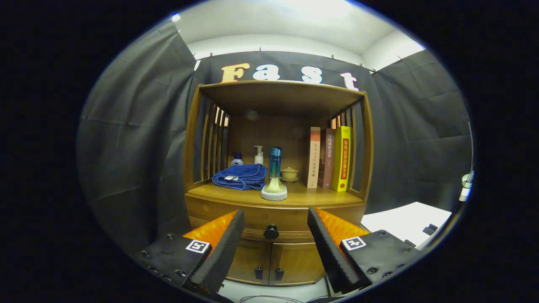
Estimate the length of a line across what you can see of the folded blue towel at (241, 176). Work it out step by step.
Physical span: about 20.3 cm
Edges: (212, 176), (265, 177)
Apparent span = sqrt((265 - 212)^2 + (177 - 176)^2) = 53 px
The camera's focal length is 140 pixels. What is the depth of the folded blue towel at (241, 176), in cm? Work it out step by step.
Distance = focal length * physical span / apparent span = 140 * 20.3 / 53 = 53.6 cm
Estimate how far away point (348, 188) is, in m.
0.46
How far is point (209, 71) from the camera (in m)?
1.00
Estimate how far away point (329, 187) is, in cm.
53.8
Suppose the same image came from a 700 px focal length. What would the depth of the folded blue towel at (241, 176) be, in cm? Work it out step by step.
Distance = focal length * physical span / apparent span = 700 * 20.3 / 53 = 268.1 cm
